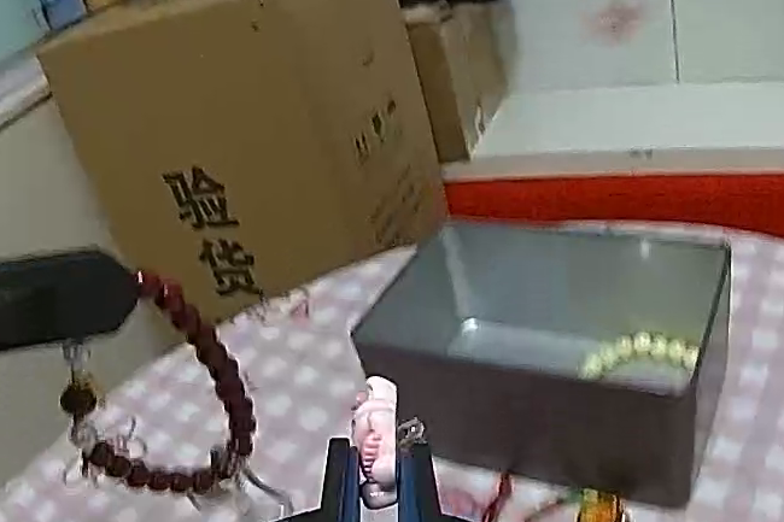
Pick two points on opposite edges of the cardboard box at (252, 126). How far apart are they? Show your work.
Real size ≈ 53.4 cm
Edges: (91, 191), (414, 61)
Apparent size = √((414 - 91)² + (191 - 61)²) = 348 px
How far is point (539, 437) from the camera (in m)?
0.281
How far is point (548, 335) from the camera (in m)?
0.371
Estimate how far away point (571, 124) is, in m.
1.303
